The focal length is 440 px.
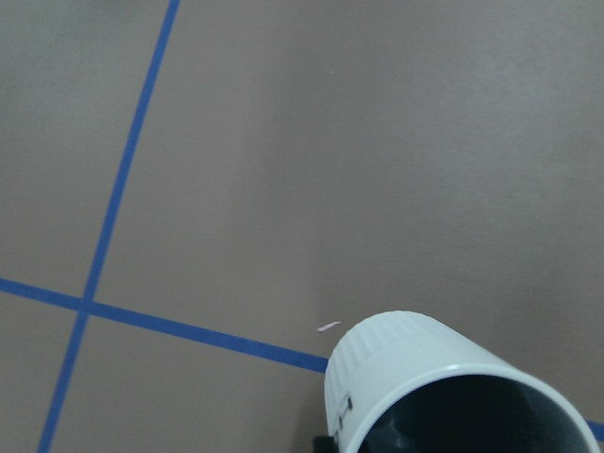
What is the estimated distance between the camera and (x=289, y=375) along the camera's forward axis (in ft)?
0.98

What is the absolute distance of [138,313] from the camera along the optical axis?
0.33 meters

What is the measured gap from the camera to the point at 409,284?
297 millimetres

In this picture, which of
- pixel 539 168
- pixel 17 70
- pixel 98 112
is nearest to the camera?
pixel 539 168

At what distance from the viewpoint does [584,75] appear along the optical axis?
306mm

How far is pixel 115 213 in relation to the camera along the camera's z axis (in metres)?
0.35

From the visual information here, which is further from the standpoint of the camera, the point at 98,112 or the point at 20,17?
the point at 20,17

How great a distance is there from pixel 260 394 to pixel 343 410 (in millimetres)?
165

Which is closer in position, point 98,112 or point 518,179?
point 518,179

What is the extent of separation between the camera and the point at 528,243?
28.8 centimetres

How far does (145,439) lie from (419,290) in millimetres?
219

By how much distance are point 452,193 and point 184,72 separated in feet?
0.80

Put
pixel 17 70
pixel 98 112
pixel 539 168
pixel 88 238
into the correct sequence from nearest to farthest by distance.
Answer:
pixel 539 168 < pixel 88 238 < pixel 98 112 < pixel 17 70

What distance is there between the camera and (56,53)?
403 millimetres

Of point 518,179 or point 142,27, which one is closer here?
point 518,179

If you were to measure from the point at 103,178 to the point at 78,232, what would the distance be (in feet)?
0.16

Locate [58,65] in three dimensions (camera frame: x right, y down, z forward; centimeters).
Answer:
(-22.5, -14.7, 39.9)

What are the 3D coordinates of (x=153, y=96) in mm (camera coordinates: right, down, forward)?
(-128, -110, 373)

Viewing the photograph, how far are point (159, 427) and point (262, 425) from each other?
7.6 cm

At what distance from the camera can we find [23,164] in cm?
38.2

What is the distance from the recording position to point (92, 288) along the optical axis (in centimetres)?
34.2

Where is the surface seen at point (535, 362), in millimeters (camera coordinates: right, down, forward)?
(145, 86, 272)

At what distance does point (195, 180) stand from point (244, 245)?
69 millimetres
